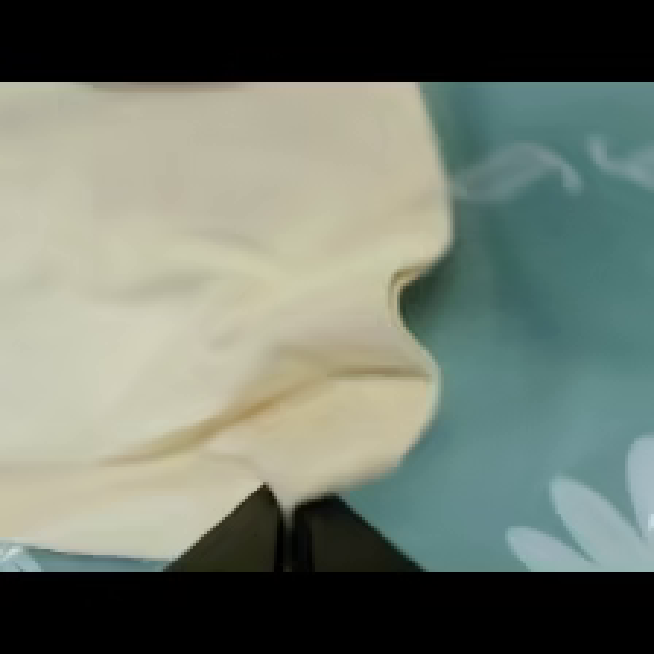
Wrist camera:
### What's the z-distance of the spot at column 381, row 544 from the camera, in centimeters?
Close to 14.4cm.

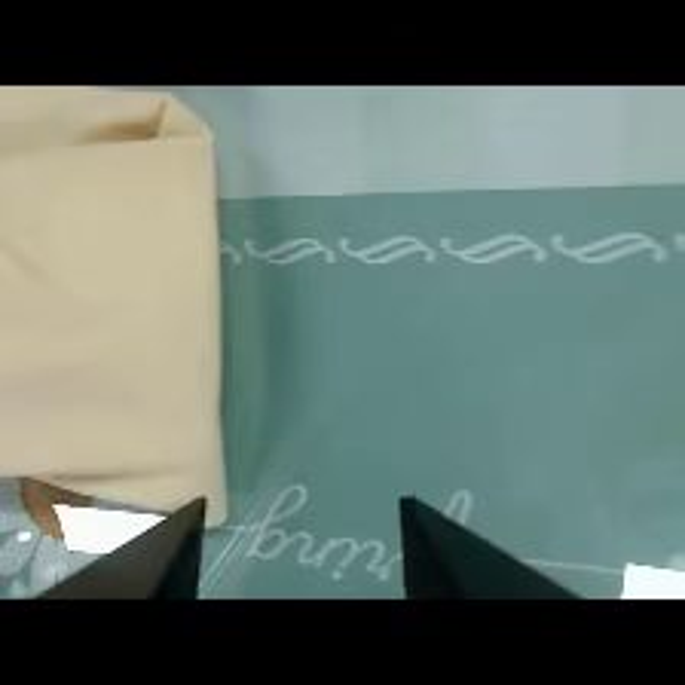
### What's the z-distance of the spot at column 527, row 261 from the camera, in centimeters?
Close to 23.7cm.

